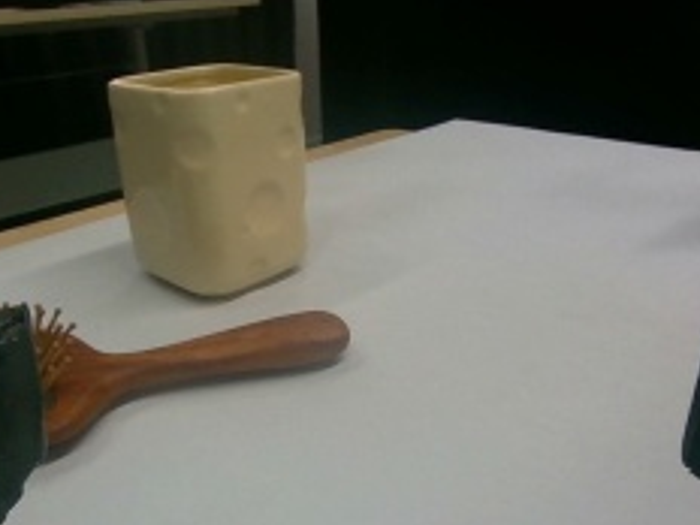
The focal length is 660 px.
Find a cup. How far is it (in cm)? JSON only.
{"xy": [206, 119], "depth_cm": 30.9}
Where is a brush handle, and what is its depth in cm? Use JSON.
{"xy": [300, 339], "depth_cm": 28.3}
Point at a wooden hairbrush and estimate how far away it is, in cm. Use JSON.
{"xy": [92, 378], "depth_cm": 26.0}
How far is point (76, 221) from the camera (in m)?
0.548
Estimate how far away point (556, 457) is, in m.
0.233
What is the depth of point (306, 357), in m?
0.283
